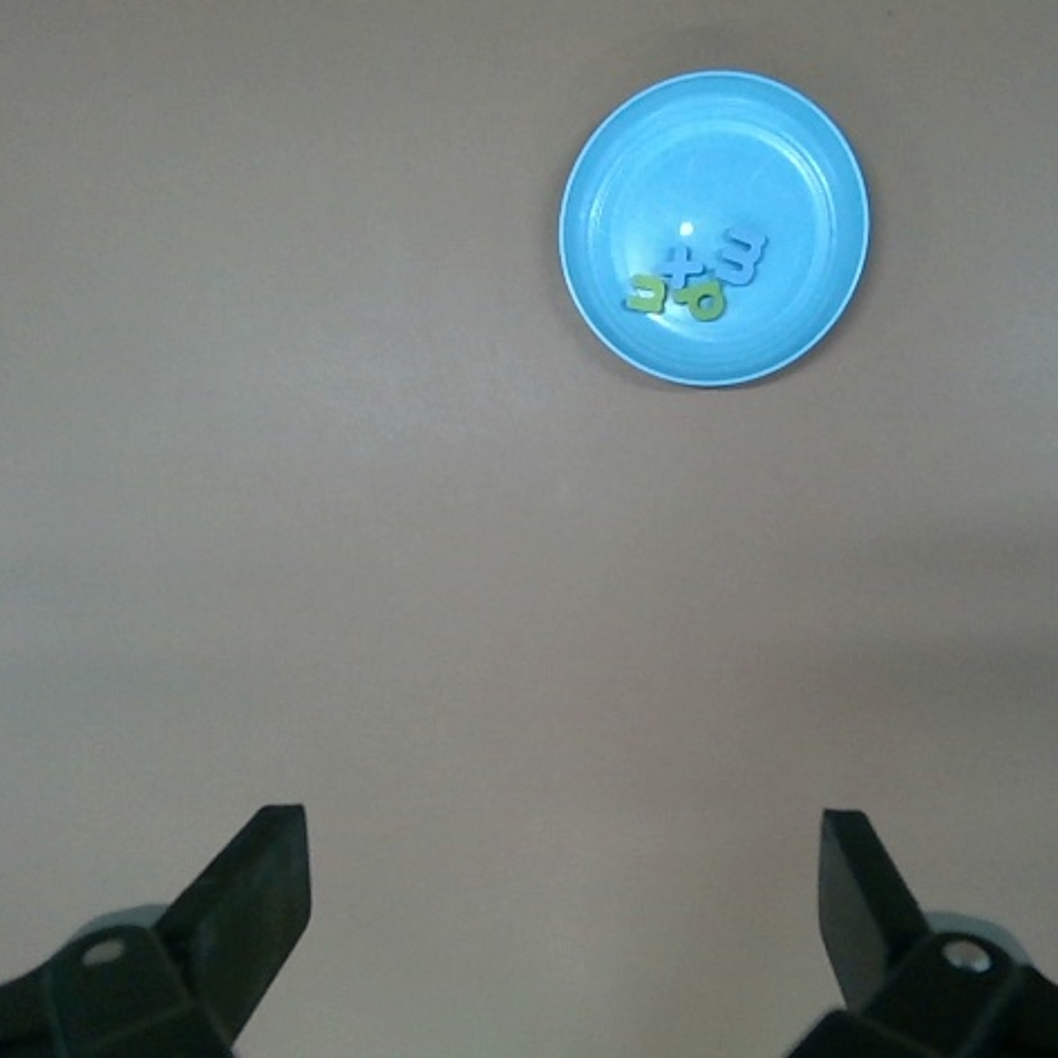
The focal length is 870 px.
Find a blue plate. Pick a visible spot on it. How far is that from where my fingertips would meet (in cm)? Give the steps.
Where the fingertips would meet: at (563, 858), depth ≈ 16.4 cm
Blue plate: at (716, 202), depth ≈ 57.6 cm
Ahead = object depth - fingertip depth = 57.6 - 16.4 = 41.2 cm
Right of the fingertips ≈ 7.6 cm
Down from the fingertips ≈ -28.1 cm
Distance = √(ahead² + right² + down²) = √(41.2² + 7.6² + (-28.1)²) = 50.4 cm
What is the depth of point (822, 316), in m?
0.565
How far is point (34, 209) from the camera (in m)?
0.635
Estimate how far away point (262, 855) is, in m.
0.132
